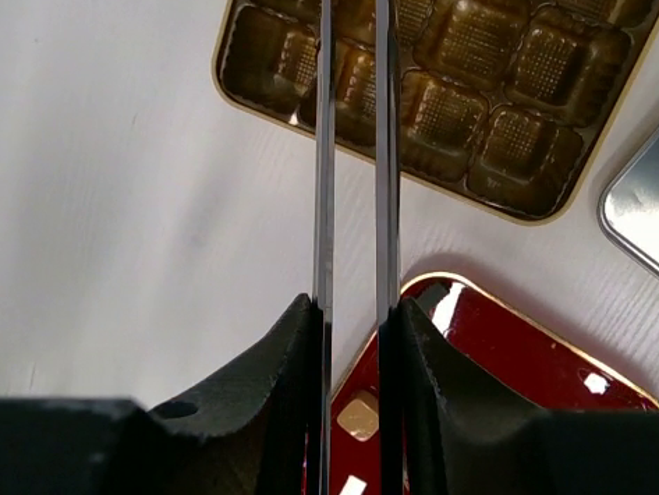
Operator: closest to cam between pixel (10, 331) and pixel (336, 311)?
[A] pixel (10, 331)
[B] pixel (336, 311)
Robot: B
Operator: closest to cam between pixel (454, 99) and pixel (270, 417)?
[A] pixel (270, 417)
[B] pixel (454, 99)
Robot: A
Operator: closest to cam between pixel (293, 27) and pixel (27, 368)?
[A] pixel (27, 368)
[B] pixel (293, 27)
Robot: B
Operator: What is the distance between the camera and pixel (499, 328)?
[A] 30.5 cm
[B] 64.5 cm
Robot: A
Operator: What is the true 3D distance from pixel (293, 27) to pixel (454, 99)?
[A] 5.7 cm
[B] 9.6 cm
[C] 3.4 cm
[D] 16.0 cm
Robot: B
